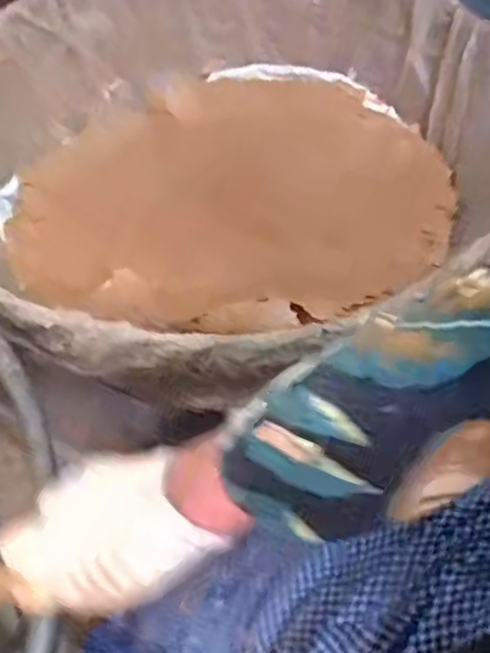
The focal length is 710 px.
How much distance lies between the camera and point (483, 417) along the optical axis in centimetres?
34.6

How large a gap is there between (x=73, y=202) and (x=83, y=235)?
60mm

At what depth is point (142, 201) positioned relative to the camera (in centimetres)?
103.9

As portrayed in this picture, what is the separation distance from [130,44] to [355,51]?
1.312ft

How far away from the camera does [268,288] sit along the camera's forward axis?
1.00 m

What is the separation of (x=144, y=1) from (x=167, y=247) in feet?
1.58

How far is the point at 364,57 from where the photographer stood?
1159 mm

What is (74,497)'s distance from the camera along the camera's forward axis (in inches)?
15.54

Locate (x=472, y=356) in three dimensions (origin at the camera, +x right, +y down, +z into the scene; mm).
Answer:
(112, 15, 342)

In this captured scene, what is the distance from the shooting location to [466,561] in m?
0.41

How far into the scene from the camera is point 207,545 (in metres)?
0.37

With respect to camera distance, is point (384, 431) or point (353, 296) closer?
point (384, 431)

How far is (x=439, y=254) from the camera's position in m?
0.89

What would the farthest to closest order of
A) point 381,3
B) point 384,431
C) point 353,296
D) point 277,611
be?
point 381,3, point 353,296, point 277,611, point 384,431

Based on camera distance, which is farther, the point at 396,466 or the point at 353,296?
the point at 353,296

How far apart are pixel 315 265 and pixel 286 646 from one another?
59.2 centimetres

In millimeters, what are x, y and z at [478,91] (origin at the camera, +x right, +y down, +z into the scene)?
(339, -338, 1038)

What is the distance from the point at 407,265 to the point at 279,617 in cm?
54.1

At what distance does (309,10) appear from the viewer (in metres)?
1.15

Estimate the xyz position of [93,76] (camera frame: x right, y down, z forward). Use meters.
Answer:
(-0.253, -0.416, 1.227)

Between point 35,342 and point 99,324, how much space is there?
8.4 centimetres

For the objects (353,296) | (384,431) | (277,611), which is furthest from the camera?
(353,296)

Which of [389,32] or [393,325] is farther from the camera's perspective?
[389,32]
